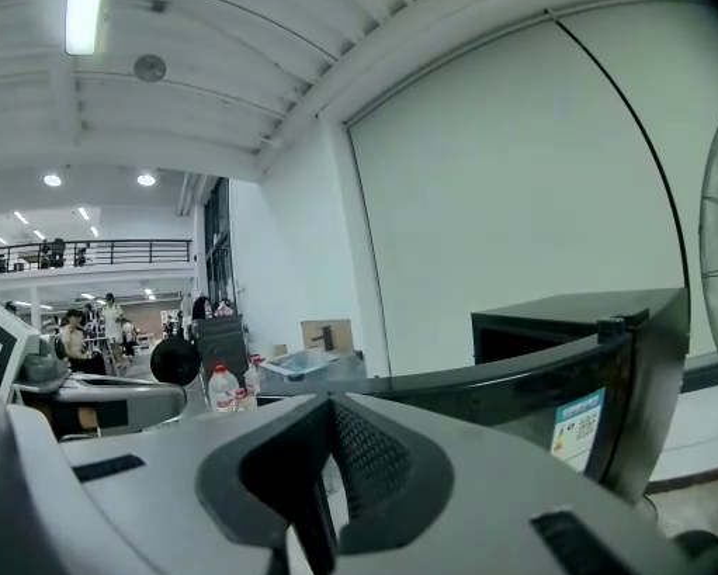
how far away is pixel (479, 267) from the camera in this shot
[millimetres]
1080 millimetres
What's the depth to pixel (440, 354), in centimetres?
124.5 centimetres
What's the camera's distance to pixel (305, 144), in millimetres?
1645 millimetres
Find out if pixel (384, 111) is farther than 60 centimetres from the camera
Yes
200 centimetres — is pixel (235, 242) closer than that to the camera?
No
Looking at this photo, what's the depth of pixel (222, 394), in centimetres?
136.0 centimetres
